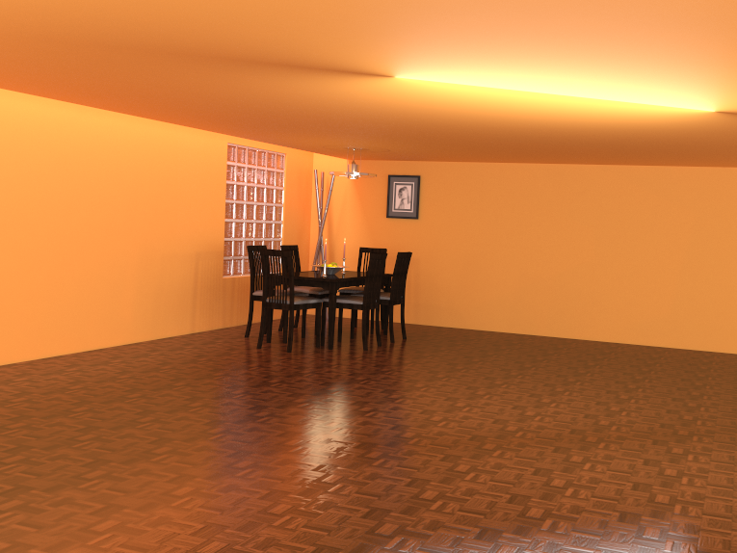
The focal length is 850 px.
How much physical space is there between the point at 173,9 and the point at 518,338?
5.92 m

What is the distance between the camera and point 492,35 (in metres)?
2.94

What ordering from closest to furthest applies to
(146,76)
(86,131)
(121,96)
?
(146,76) → (121,96) → (86,131)

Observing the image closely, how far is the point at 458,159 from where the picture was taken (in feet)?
27.7

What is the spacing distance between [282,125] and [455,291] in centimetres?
327

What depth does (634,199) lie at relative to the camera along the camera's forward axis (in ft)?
26.4

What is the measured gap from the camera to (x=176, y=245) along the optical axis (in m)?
7.33

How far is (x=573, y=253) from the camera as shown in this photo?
8.30 metres

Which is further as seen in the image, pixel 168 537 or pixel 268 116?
pixel 268 116

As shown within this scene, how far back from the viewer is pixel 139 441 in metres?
3.96

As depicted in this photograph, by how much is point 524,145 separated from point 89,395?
3.76 metres

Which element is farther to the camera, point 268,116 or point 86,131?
point 86,131

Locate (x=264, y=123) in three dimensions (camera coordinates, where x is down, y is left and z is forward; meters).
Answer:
(-1.09, 0.74, 6.15)

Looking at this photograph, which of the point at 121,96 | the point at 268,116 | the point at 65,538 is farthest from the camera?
the point at 268,116

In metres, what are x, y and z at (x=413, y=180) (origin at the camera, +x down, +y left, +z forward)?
(-1.01, -0.48, 8.95)

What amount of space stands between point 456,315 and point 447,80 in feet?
16.8

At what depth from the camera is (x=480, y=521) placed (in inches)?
119

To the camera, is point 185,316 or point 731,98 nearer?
point 731,98

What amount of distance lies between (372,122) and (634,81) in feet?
7.76

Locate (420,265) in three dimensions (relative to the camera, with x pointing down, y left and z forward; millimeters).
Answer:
(-117, -549, 8966)

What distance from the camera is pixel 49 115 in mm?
5952

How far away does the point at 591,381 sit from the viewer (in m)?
5.99

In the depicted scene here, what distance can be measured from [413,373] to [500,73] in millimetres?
2846
